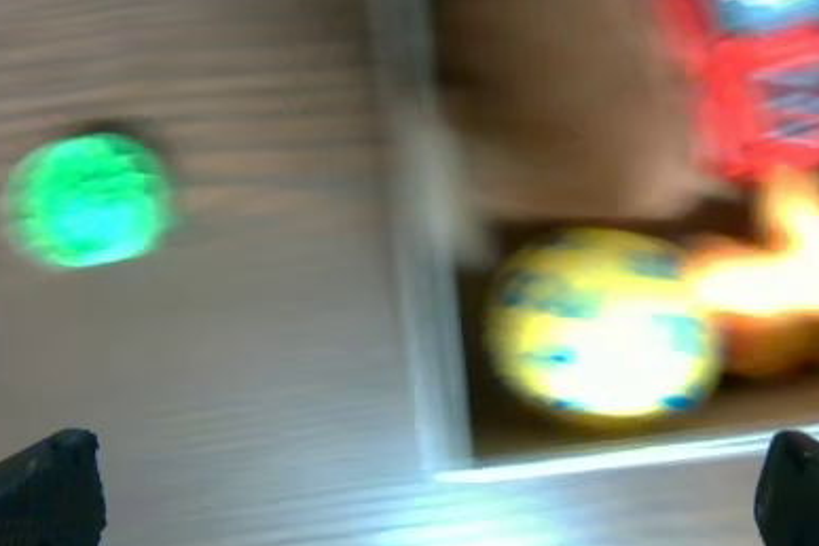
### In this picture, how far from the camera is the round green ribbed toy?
10.6 in

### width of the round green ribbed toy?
2.8 in

